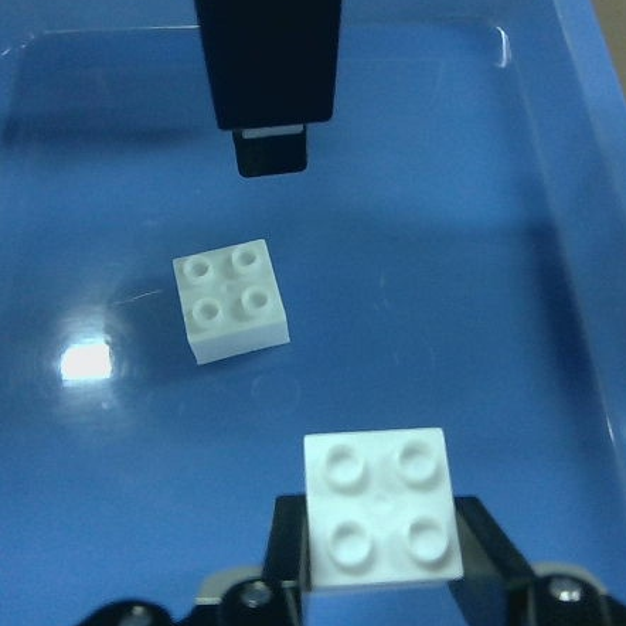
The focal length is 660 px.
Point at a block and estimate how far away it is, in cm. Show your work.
Pixel: (380, 503)
Opposite edges: (377, 431), (387, 582)
Size in the image = sqrt((387 - 377)^2 + (582 - 431)^2) = 151 px
Physical size: about 3.1 cm
Depth = focal length * physical size / size in the image = 660 * 3.1 / 151 = 13.5 cm
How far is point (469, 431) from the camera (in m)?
0.218
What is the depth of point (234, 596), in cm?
11.5
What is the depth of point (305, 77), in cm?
14.8
